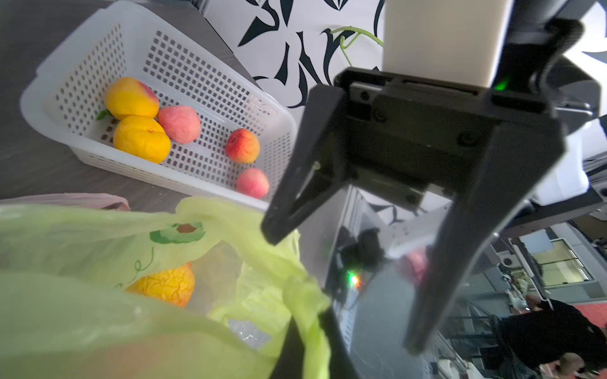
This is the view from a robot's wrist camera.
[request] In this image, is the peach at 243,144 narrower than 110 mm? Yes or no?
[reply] Yes.
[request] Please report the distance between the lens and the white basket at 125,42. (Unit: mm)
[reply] Looks like 332 mm.
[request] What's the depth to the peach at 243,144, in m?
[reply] Somewhere near 0.429 m.
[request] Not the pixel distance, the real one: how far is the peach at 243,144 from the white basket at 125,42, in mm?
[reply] My estimate is 226 mm.
